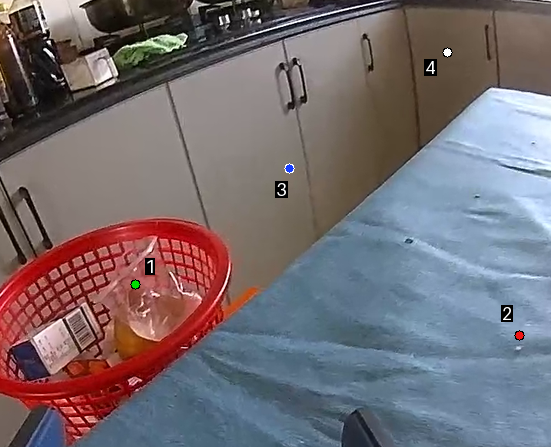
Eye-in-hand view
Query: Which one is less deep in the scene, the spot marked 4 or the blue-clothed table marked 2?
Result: The blue-clothed table marked 2.
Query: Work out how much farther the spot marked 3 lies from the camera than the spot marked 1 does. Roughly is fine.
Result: 0.90 m.
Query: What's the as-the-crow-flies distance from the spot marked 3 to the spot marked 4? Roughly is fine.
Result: 0.85 m.
